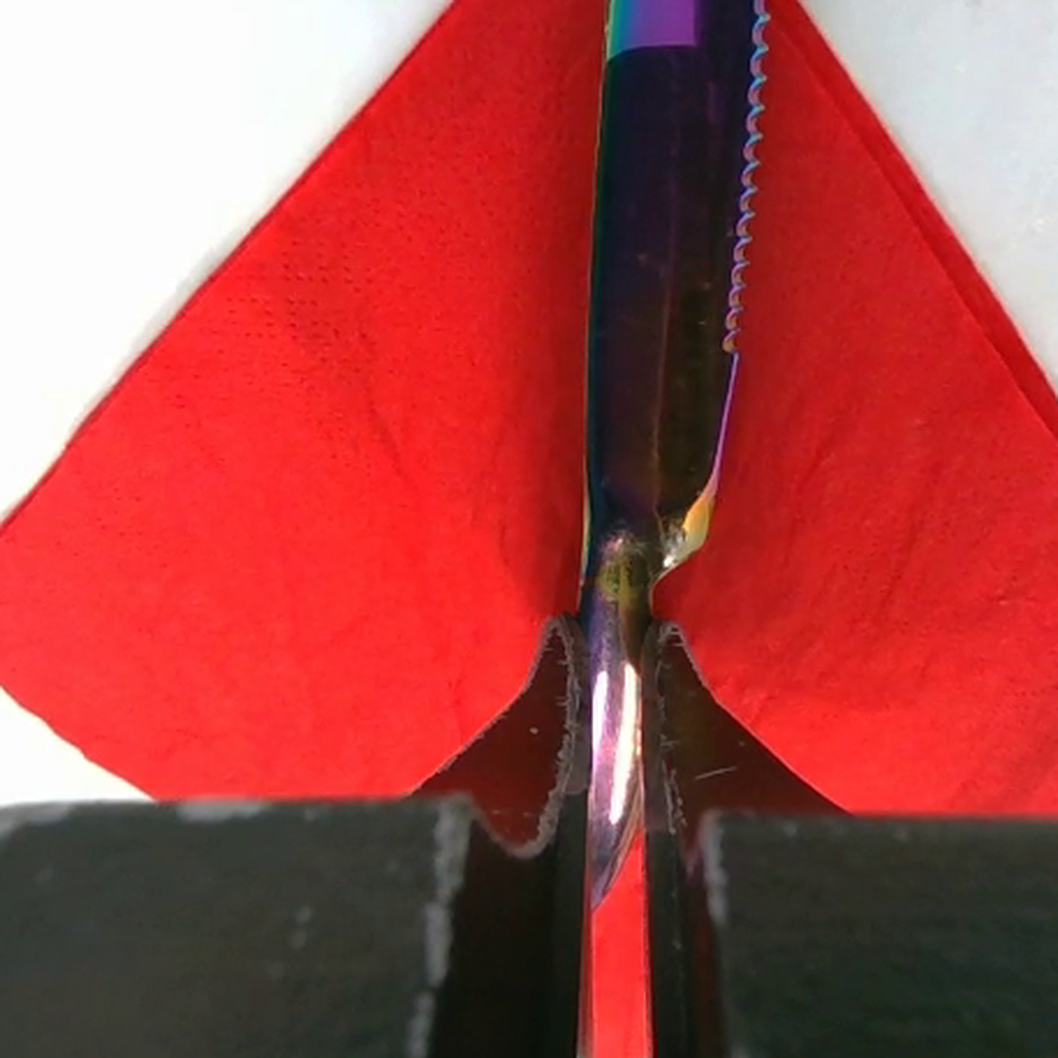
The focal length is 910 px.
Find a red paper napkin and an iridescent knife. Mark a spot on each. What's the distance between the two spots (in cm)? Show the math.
Red paper napkin: pixel (283, 572), depth ≈ 16.5 cm
Iridescent knife: pixel (684, 59), depth ≈ 9.8 cm
Gap in the image plane ≈ 9.1 cm
Depth gap = 16.5 - 9.8 = 6.7 cm
Total distance = √(gap in the image plane² + depth gap²) = √(9.1² + 6.7²) = 11.3 cm
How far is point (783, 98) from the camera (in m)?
0.108
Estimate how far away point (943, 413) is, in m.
0.128
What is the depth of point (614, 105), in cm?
10.2
